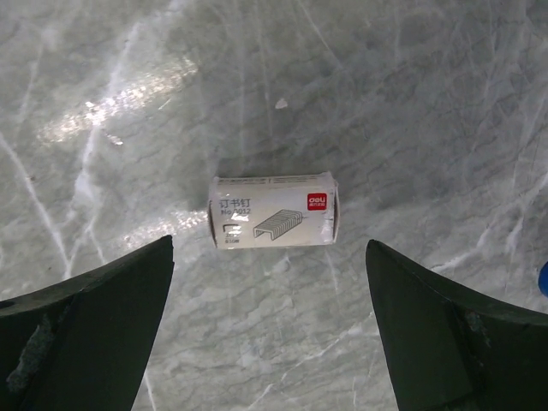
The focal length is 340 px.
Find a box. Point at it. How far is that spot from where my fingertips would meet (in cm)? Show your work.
Where the fingertips would meet: pixel (267, 245), depth ~ 14.9 cm
Box: pixel (259, 211), depth ~ 14.8 cm
Ahead = object depth - fingertip depth = 14.8 - 14.9 = -0.1 cm
Right of the fingertips ~ -0.4 cm
Down from the fingertips ~ -1.5 cm
Distance = sqrt(ahead**2 + right**2 + down**2) = sqrt((-0.1)**2 + (-0.4)**2 + (-1.5)**2) = 1.6 cm
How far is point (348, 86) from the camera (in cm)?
14.1
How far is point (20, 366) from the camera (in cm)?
6.3
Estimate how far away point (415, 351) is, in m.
0.095
